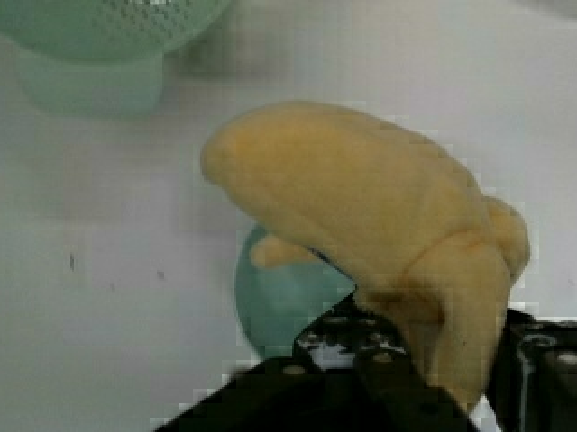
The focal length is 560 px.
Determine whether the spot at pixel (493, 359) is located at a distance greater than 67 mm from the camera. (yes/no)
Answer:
Yes
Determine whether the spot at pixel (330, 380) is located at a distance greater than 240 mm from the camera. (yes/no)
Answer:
No
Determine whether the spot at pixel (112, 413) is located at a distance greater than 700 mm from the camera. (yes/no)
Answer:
No
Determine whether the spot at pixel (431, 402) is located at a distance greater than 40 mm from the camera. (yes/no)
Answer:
Yes
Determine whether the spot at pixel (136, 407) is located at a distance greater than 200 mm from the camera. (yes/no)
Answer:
Yes
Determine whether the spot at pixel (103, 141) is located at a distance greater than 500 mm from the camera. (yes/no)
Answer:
No
